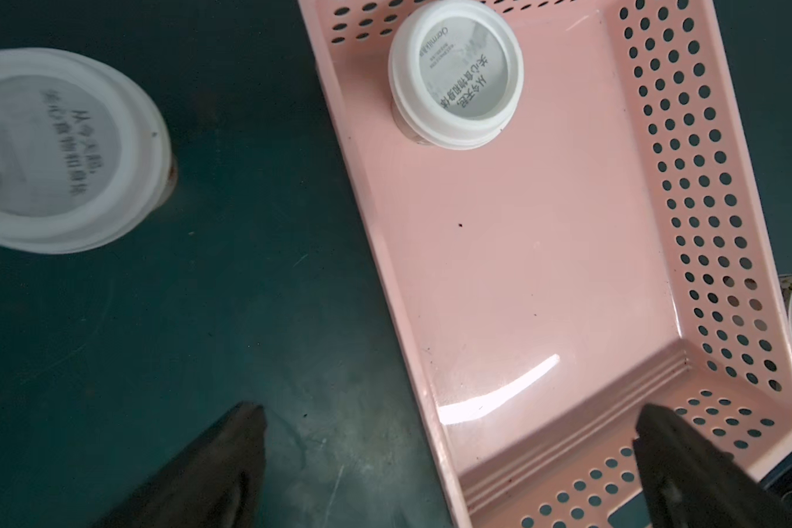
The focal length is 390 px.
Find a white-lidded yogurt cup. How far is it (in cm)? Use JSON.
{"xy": [456, 64], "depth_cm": 19.6}
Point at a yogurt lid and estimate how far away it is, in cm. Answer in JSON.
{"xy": [36, 146], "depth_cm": 14.6}
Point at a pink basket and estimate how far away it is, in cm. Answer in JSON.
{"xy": [572, 253], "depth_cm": 30.2}
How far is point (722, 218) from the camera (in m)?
0.278
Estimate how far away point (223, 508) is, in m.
0.083
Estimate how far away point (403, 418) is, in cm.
25.6
